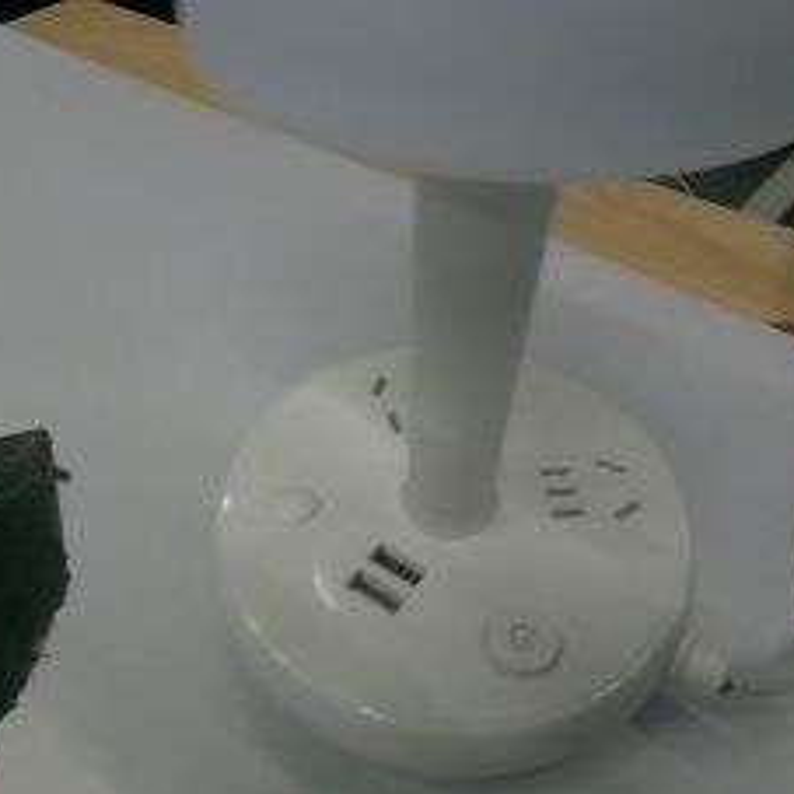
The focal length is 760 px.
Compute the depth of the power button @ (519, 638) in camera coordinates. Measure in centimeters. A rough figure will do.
~16 centimeters

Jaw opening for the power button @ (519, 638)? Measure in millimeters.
~16 millimeters

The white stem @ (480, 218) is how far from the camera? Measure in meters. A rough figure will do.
~0.12 meters

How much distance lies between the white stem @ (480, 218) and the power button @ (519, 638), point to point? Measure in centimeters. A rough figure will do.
~9 centimeters

